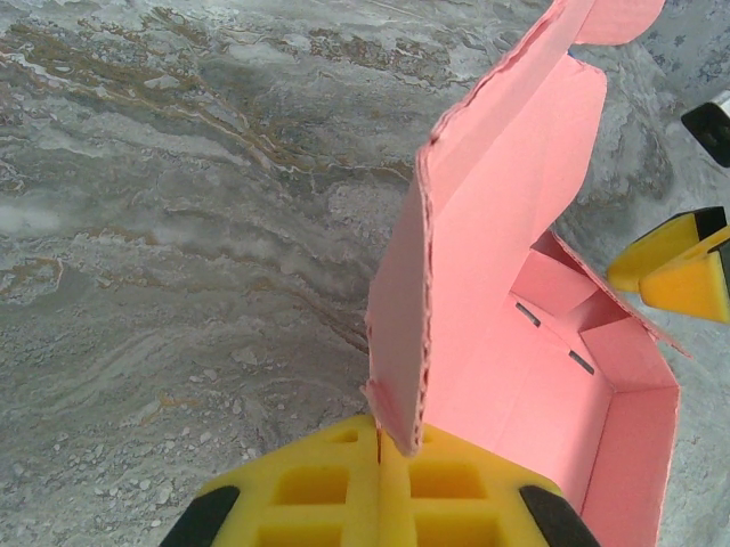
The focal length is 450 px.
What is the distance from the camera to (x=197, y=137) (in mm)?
219

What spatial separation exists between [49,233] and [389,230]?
0.158 m

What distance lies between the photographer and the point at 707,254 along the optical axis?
20.6 cm

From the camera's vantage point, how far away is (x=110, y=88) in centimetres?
20.7

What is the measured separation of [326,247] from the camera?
229 mm

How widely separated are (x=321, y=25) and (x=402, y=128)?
0.087 meters

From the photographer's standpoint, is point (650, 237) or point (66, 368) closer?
point (66, 368)

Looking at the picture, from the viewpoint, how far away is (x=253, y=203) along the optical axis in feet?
0.719

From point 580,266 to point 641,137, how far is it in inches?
12.21

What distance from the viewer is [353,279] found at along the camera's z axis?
0.750 feet

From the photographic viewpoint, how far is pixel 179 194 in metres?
0.204

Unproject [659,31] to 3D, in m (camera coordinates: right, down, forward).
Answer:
(0.374, -0.314, 0.572)

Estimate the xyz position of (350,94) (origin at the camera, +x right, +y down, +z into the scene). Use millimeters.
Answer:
(-12, -113, 280)

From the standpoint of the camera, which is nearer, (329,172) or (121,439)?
(121,439)

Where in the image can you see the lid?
(502,252)

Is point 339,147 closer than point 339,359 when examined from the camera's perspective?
No

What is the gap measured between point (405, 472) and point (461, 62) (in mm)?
352

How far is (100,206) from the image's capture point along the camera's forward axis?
185 millimetres
